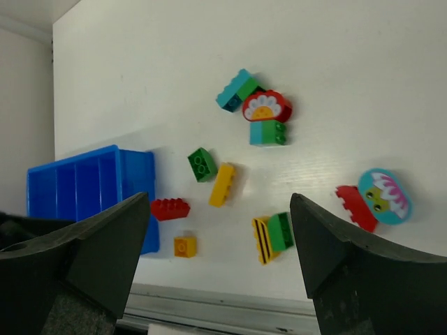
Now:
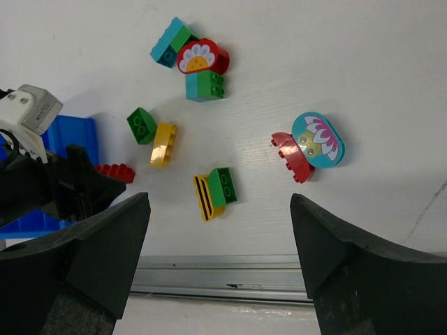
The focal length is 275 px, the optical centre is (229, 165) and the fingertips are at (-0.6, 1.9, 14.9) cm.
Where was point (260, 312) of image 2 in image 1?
out of view
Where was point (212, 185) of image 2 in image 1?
[272, 229]
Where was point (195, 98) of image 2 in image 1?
[258, 144]
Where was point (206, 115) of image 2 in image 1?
[267, 160]
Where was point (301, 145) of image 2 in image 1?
[367, 200]
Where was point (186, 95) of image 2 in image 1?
[249, 141]
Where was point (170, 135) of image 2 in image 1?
[230, 176]
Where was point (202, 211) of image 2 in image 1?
[260, 253]
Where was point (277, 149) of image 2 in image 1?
[341, 200]
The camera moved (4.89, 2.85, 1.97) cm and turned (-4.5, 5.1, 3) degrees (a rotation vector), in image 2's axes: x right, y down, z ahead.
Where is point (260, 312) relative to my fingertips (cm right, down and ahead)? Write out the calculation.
Match in image 1: out of view, so can't triangulate
Depth by eye ≈ 35.1 cm
Right of the camera = (x - centre x) * depth / focal length = (260 - 229) * 35.1 / 275 = 4.0 cm
Down from the camera = (y - centre y) * depth / focal length = (312 - 165) * 35.1 / 275 = 18.8 cm
From the fingertips = (right, down, depth) - fingertips = (4.0, 18.8, 35.1) - (-0.6, 1.9, 14.9) = (4.6, 16.9, 20.2) cm
If I closed now, would that point be between the fingertips? no
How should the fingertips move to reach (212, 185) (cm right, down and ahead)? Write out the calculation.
Match in image 1: (272, 229)
Lens distortion: small
With the camera's turn undone = (272, 229) rotated by (4.5, -5.1, -3) degrees = (249, 204)
Parallax in x = 249 - 212 = 37 px
Pixels from centre = 249 - 229 = 20 px
Depth = (focal length * move right - pixels from centre * move ahead) / parallax = (275 * 4.89 - 20 * 1.97) / 37 = (1344.75 - 39.4) / 37 = 1305.35 / 37 = 35.3 cm
Right of the camera = (x - centre x) * depth / focal length = (212 - 229) * 35.3 / 275 = -2.2 cm
Down from the camera = (y - centre y) * depth / focal length = (185 - 165) * 35.3 / 275 = 2.6 cm
From the fingertips = (right, down, depth) - fingertips = (-2.2, 2.6, 35.3) - (-0.6, 1.9, 14.9) = (-1.6, 0.7, 20.4) cm
If I closed now, would that point be between the fingertips? no
